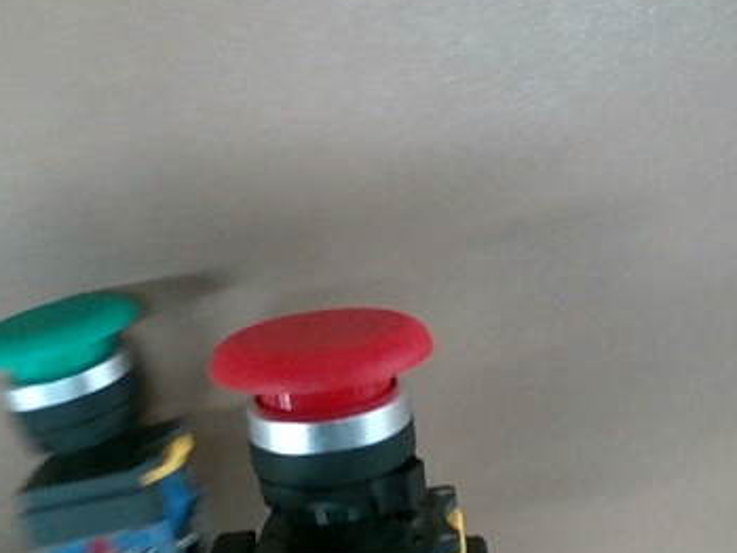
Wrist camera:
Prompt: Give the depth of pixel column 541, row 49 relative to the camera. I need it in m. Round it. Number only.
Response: 0.20

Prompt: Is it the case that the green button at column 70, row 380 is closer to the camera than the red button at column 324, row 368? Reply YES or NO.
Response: NO.

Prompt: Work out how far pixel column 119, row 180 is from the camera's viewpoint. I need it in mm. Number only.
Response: 211

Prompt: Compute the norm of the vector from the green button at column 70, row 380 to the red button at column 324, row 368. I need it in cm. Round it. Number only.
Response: 9

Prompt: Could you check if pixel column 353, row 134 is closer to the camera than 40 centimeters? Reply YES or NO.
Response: YES.

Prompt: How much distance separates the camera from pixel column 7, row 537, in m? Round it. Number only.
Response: 0.23

